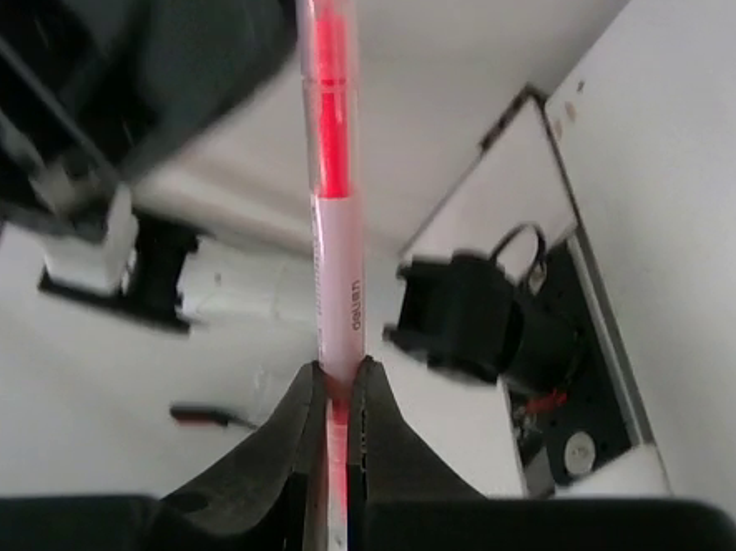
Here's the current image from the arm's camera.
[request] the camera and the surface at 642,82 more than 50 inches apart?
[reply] No
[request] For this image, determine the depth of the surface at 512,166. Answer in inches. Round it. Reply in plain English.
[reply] The distance between the lens and the surface at 512,166 is 27 inches.
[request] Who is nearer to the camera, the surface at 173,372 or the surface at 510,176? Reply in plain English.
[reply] For the surface at 173,372 versus the surface at 510,176, closer to the camera is the surface at 510,176.
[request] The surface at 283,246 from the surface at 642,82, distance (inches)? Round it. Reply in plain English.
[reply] The surface at 283,246 and the surface at 642,82 are 19 inches apart.
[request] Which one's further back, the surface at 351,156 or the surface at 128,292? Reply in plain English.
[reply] Looking at the surface at 351,156 and the surface at 128,292, the one further back is the surface at 128,292.
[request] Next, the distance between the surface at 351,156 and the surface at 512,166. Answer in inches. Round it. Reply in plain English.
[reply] The 3D distance between the surface at 351,156 and the surface at 512,166 comes to 23 inches.
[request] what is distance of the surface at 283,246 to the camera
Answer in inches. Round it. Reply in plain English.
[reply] Looking through the camera, the surface at 283,246 is about 34 inches away.
